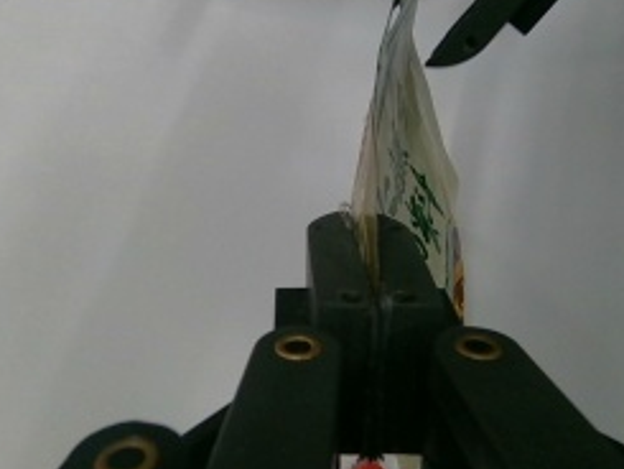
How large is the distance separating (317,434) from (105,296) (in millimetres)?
231

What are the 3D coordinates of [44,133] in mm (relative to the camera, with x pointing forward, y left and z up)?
(311, 154, 58)

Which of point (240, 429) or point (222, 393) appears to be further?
point (222, 393)

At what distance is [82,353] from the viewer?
25.7 centimetres

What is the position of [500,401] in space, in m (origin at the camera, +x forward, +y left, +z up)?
(0.065, -0.022, -0.020)

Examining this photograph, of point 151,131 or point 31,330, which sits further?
point 151,131

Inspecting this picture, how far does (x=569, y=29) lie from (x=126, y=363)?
0.303 meters

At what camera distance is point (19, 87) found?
1.071ft

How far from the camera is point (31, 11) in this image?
35.3 centimetres

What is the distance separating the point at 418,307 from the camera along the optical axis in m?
0.083

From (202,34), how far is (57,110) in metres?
0.098

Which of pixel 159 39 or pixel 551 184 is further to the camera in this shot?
pixel 159 39

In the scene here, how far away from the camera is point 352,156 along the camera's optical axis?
29.3 cm

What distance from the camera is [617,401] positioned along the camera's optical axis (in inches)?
9.27

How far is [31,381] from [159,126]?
0.485 feet

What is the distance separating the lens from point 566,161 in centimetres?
28.4

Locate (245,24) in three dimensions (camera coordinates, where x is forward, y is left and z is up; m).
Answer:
(0.337, 0.041, 0.130)

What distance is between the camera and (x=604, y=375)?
0.240 m

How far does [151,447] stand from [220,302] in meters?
0.205

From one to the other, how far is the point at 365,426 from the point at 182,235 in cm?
21.0

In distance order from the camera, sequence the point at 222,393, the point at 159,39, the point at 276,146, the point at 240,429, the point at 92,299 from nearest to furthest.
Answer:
the point at 240,429 < the point at 222,393 < the point at 92,299 < the point at 276,146 < the point at 159,39

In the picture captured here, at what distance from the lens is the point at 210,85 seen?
318mm

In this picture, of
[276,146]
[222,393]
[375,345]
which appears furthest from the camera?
[276,146]
